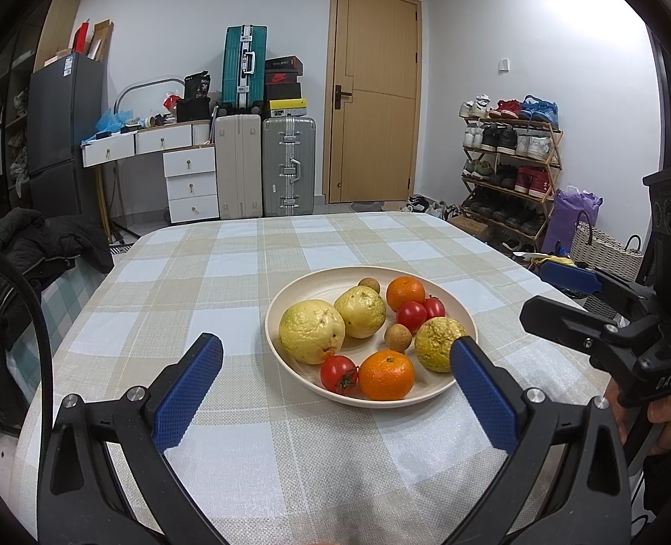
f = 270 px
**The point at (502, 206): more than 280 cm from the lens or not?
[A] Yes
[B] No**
[B] No

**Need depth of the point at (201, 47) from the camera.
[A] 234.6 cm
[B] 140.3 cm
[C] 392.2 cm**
[B] 140.3 cm

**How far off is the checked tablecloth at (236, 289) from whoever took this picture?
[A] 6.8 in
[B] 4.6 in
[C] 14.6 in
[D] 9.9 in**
[C] 14.6 in

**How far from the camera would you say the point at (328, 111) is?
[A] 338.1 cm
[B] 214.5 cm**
[B] 214.5 cm

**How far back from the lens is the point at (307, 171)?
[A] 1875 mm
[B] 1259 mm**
[A] 1875 mm

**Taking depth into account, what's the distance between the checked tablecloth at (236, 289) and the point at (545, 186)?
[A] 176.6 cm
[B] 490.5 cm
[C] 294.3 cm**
[A] 176.6 cm

